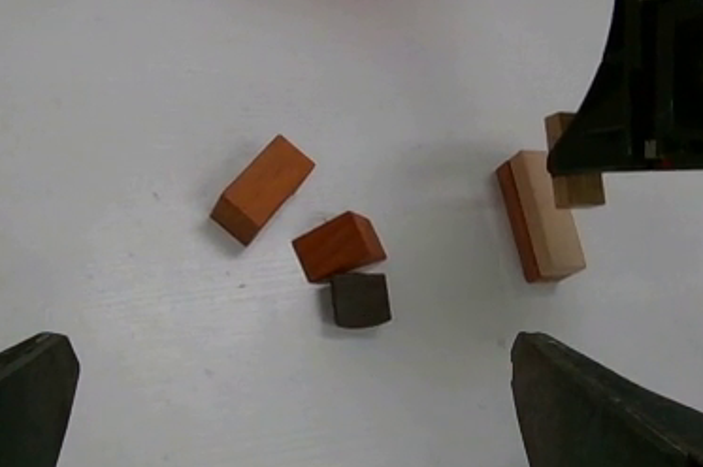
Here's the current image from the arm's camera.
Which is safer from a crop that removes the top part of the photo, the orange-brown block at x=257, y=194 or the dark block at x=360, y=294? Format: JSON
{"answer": "the dark block"}
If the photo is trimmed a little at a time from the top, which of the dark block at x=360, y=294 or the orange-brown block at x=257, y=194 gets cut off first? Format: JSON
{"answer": "the orange-brown block"}
